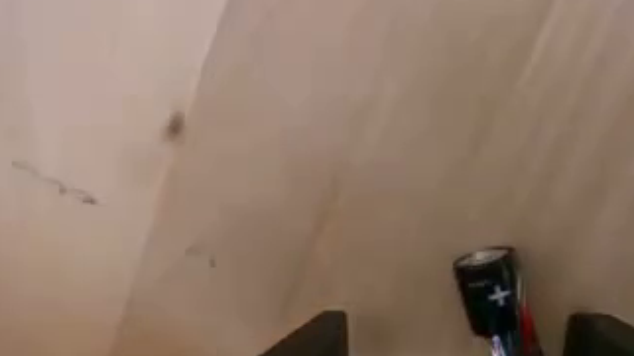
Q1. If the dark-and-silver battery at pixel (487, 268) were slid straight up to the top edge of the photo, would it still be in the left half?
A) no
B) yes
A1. A) no

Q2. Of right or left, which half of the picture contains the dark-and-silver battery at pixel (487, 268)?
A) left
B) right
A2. B) right

